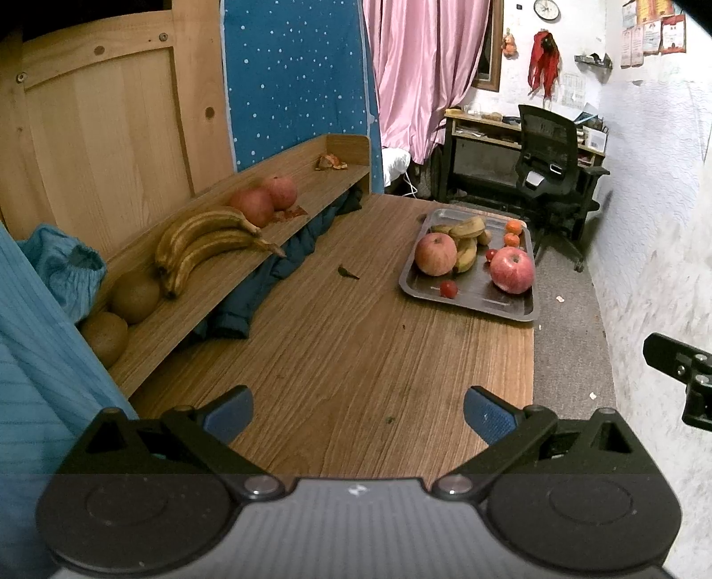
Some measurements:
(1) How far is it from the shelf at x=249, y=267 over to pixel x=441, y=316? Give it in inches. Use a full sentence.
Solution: The segment joining the shelf at x=249, y=267 and pixel x=441, y=316 has a length of 9.9 in.
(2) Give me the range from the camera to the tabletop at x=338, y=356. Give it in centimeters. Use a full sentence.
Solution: The camera sees the tabletop at x=338, y=356 at a depth of 37.0 cm.
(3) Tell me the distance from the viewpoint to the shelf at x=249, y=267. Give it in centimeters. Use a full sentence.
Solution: The shelf at x=249, y=267 is at a depth of 39.6 cm.
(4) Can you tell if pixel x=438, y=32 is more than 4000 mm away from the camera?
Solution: no
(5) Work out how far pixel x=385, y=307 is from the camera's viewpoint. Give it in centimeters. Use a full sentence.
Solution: Along the camera's viewing axis, pixel x=385, y=307 is 43.3 cm out.
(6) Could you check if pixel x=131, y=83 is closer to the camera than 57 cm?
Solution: yes
